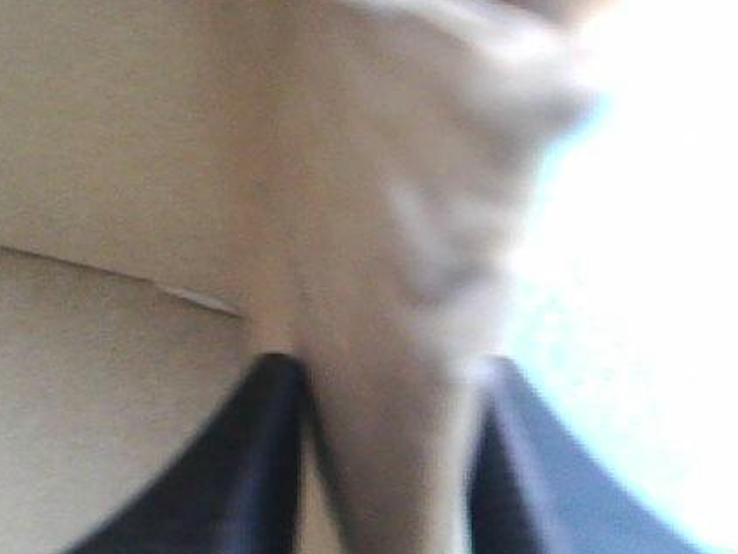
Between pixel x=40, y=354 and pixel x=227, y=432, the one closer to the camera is pixel x=227, y=432.
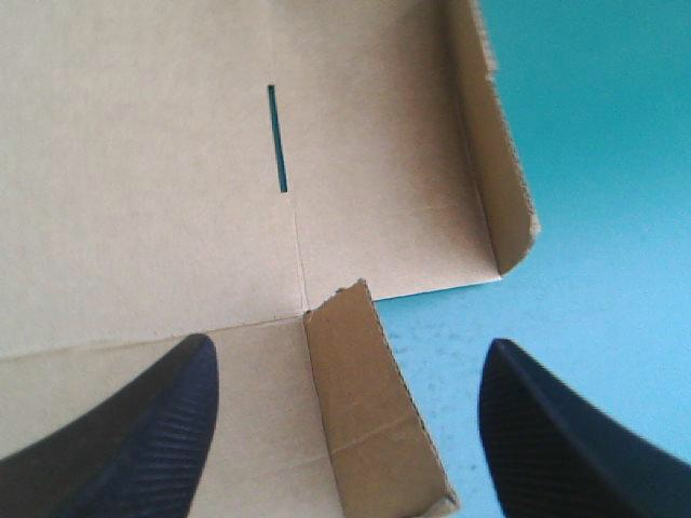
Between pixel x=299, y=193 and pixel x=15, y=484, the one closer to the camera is pixel x=15, y=484.
